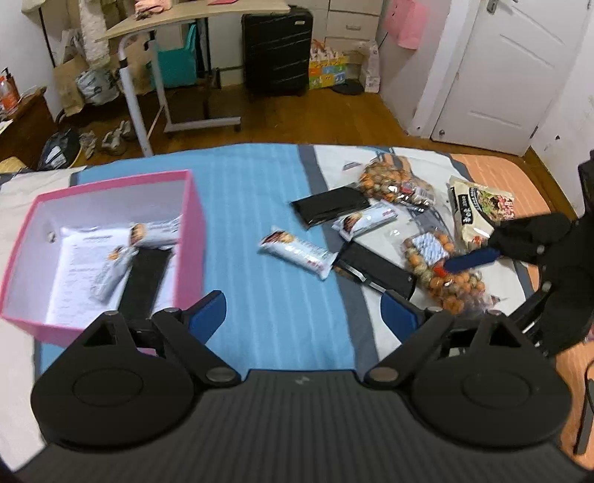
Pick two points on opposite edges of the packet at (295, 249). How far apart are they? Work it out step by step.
True size ≈ 9.6 cm
Edges: (268, 236), (331, 267)
Size in pixels = sqrt((331 - 268)^2 + (267 - 236)^2) = 70 px
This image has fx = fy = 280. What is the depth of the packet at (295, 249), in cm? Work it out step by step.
Depth = focal length * true size / size in pixels = 280 * 9.6 / 70 = 38.4 cm
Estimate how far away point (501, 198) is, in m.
0.42
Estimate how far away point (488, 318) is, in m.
0.08
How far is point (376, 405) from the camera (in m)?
0.05
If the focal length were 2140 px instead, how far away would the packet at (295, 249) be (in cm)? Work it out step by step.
Depth = focal length * true size / size in pixels = 2140 * 9.6 / 70 = 293.5 cm
